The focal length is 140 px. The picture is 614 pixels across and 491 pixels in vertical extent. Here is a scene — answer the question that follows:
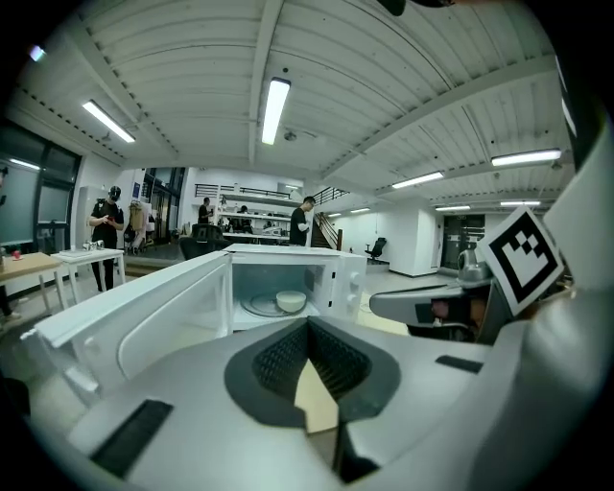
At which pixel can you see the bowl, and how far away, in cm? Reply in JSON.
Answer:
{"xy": [290, 301], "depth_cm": 46.8}

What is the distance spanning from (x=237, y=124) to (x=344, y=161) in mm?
2305

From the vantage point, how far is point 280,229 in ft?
11.036

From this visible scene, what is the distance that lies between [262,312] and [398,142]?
326.1cm

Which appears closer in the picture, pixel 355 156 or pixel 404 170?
pixel 355 156

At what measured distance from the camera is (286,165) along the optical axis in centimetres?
358.0

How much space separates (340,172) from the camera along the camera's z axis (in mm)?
3725

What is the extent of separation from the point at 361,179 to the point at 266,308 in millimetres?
4583

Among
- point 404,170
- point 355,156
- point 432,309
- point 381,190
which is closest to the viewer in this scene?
point 432,309

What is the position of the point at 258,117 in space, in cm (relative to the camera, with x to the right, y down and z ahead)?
(-71.4, -191.4, 169.6)

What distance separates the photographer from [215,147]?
2569 mm

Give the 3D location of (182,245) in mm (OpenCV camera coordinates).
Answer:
(-1214, 6, 1178)

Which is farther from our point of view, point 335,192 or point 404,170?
point 335,192

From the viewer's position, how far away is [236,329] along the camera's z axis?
0.388 m

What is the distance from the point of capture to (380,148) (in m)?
2.392

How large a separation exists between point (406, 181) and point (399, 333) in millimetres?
3509

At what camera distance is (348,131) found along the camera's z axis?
212.2 centimetres

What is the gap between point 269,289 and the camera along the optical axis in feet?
2.176
